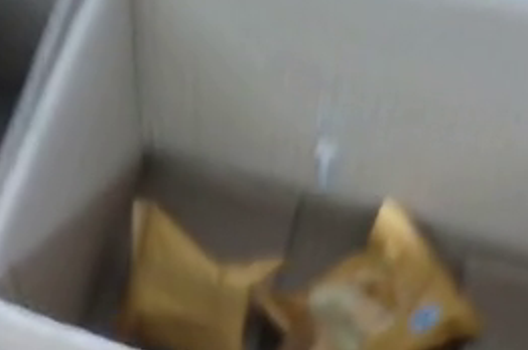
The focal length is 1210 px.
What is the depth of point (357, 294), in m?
0.559
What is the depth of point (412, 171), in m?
0.580
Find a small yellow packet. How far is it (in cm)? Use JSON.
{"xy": [389, 298], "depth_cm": 56.6}
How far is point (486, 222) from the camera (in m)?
0.593
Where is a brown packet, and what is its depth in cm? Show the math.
Location: (188, 300)
Opposite edges: (132, 271), (255, 309)
Size in the image = √((255 - 132)² + (309 - 271)²) = 129 px
Physical size ≈ 5.9 cm
Depth = focal length · physical size / size in the image = 1210 · 5.9 / 129 = 55.3 cm
